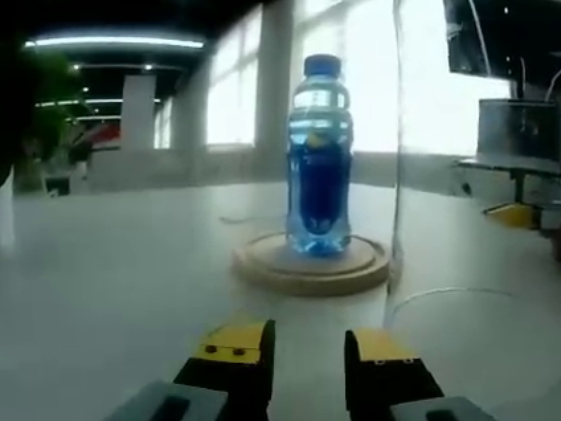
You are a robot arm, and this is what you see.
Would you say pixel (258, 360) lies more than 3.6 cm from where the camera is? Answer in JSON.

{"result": true}

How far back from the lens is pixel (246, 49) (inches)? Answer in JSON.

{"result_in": 117}

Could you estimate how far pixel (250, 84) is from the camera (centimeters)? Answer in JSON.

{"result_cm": 290}

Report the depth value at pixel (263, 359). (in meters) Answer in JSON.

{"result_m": 0.08}

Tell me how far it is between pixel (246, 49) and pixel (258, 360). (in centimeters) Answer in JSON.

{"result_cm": 354}

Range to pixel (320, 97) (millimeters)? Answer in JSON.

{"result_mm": 253}

